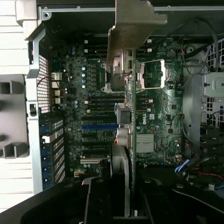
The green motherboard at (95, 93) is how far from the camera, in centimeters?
43.7
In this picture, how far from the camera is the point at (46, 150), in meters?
0.325
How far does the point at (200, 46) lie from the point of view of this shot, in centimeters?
45.5
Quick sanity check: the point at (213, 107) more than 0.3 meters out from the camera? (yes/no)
yes
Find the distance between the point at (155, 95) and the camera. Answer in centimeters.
44.1
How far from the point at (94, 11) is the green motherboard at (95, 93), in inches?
7.4
